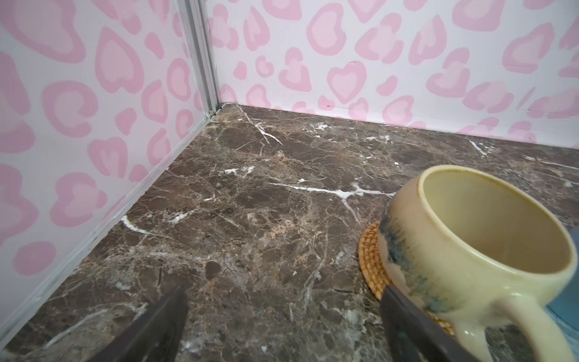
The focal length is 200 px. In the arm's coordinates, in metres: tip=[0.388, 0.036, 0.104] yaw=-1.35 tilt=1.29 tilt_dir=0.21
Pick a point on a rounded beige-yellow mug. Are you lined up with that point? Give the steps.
Rounded beige-yellow mug: at (511, 249)
Going straight down, the gripper lands at: (277, 346)
Gap right in the picture ≈ 0.167 m
Gap up in the picture ≈ 0.038 m
Picture right, in the arm's axes = (cos(yaw), sin(yaw)) = (cos(-1.35), sin(-1.35)) = (0.219, -0.976)
Picture up, in the arm's axes = (-sin(yaw), cos(yaw)) = (0.976, 0.219)
Move = gap right * picture right + gap up * picture up = 0.167 * (0.219, -0.976) + 0.038 * (0.976, 0.219) = (0.074, -0.155) m
Goal = tip + move = (0.388, 0.036) + (0.074, -0.155) = (0.462, -0.119) m
Distance to move = sqrt(0.074^2 + (-0.155)^2) = 0.172 m
Lined up (within 0.02 m)? 0.172 >= 0.02, so no
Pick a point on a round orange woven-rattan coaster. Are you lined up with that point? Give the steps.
Round orange woven-rattan coaster: at (377, 278)
Going straight down, the gripper lands at: (277, 346)
Gap right in the picture ≈ 0.093 m
Gap up in the picture ≈ 0.046 m
Picture right, in the arm's axes = (cos(yaw), sin(yaw)) = (cos(-1.35), sin(-1.35)) = (0.219, -0.976)
Picture up, in the arm's axes = (-sin(yaw), cos(yaw)) = (0.976, 0.219)
Move = gap right * picture right + gap up * picture up = 0.093 * (0.219, -0.976) + 0.046 * (0.976, 0.219) = (0.065, -0.081) m
Goal = tip + move = (0.388, 0.036) + (0.065, -0.081) = (0.453, -0.045) m
Distance to move = sqrt(0.065^2 + (-0.081)^2) = 0.104 m
Lined up (within 0.02 m)? 0.104 >= 0.02, so no
